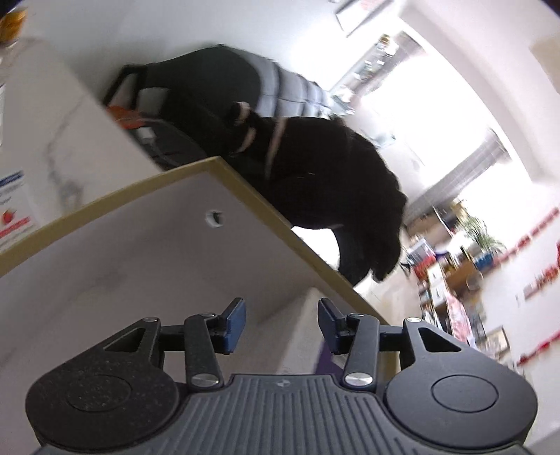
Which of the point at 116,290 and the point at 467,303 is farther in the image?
the point at 467,303

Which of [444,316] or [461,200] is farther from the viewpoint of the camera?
[461,200]

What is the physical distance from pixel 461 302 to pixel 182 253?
10.398 feet

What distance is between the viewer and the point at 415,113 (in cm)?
351.0

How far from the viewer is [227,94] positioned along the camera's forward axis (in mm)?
833

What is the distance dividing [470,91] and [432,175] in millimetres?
1747

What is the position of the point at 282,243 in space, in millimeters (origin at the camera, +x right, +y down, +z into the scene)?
(1, 0, 219)

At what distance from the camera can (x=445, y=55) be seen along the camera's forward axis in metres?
2.217

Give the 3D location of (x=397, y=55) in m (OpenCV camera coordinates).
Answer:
(1.868, -3.045, 3.120)

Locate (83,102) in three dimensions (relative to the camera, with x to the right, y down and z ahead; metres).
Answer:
(-0.312, -0.221, 0.278)

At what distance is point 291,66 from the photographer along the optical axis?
1.734 meters

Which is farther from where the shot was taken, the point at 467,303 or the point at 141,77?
the point at 467,303

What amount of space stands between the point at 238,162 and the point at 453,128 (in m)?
4.243

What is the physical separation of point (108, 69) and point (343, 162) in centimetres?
85.5

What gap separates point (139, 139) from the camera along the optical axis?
765mm

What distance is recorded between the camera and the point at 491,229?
2.736 meters

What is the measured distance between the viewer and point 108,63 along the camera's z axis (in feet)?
1.865

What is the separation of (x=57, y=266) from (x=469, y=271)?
334.9 centimetres

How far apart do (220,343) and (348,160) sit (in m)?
0.741

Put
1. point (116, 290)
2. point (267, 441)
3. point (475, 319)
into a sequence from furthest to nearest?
point (475, 319) → point (116, 290) → point (267, 441)

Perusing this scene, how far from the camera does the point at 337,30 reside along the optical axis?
1.658m

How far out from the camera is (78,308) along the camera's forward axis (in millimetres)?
157

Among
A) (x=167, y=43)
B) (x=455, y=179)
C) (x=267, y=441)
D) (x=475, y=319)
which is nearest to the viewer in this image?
(x=267, y=441)
